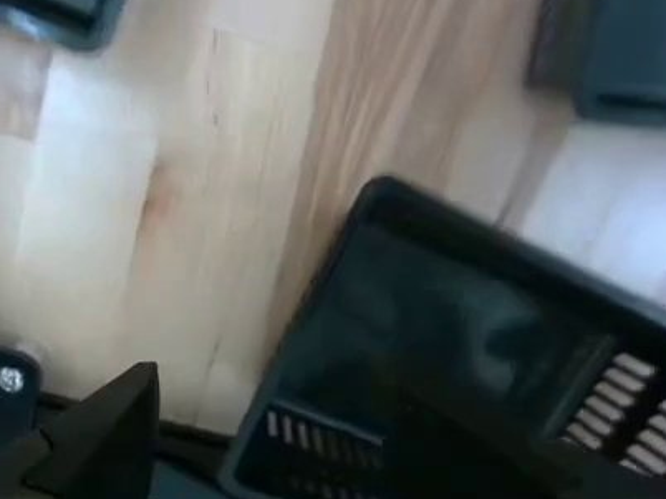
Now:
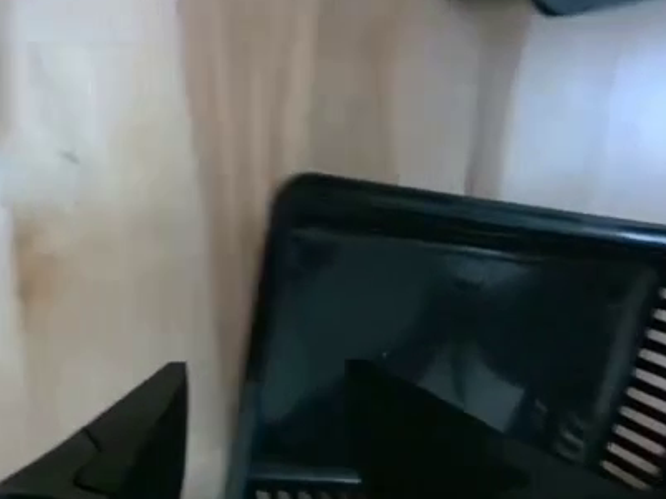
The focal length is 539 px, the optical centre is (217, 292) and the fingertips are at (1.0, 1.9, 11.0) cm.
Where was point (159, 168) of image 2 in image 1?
[275, 147]
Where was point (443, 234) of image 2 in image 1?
[471, 260]
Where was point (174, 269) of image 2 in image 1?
[260, 229]
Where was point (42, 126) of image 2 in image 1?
[202, 92]
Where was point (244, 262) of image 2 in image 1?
[313, 238]
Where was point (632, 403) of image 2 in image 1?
[569, 435]
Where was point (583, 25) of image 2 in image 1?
[613, 135]
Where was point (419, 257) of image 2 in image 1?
[450, 274]
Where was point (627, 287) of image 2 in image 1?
[593, 345]
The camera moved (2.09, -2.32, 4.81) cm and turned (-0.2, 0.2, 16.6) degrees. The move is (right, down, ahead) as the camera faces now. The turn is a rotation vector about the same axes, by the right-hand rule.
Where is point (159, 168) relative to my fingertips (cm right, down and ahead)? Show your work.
Same point in image 1: (275, 147)
Lens distortion: small
Corrected for the turn = (275, 147) rotated by (0.2, -0.2, -16.6) degrees = (229, 135)
Parallax in x = 229 − 159 = 70 px
Pixels from centre = 229 − 217 = 12 px
Depth = (focal length × move right − pixels from centre × move ahead) / parallax = (539 × 2.09 − 12 × 4.81) / 70 = (1126.51 − 57.72) / 70 = 1068.79 / 70 = 15.3 cm
Right of the camera = (x − centre x) × depth / focal length = (159 − 217) × 15.3 / 539 = -1.6 cm
Down from the camera = (y − centre y) × depth / focal length = (168 − 292) × 15.3 / 539 = -3.5 cm
From the fingertips = (right, down, depth) − fingertips = (-1.6, -3.5, 15.3) − (1.0, 1.9, 11.0) = (-2.6, -5.4, 4.3) cm
Would the fingertips close on that exact spot? no
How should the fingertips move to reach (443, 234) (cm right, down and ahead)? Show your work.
Same point in image 1: (471, 260)
Lens distortion: small
Corrected for the turn = (471, 260) rotated by (0.2, -0.2, -16.6) degrees = (449, 187)
Parallax in y = 187 − 234 = -47 px
Pixels from centre = 187 − 292 = -105 px
Depth = (focal length × move down − pixels from centre × move ahead) / parallax = (539 × (-2.32) − (-105) × 4.81) / (-47) = (-1250.48 − (-505.05)) / (-47) = -745.43 / (-47) = 15.9 cm
Right of the camera = (x − centre x) × depth / focal length = (443 − 217) × 15.9 / 539 = 6.7 cm
Down from the camera = (y − centre y) × depth / focal length = (234 − 292) × 15.9 / 539 = -1.7 cm
From the fingertips = (right, down, depth) − fingertips = (6.7, -1.7, 15.9) − (1.0, 1.9, 11.0) = (5.7, -3.6, 4.9) cm
Would the fingertips close on that exact spot? no
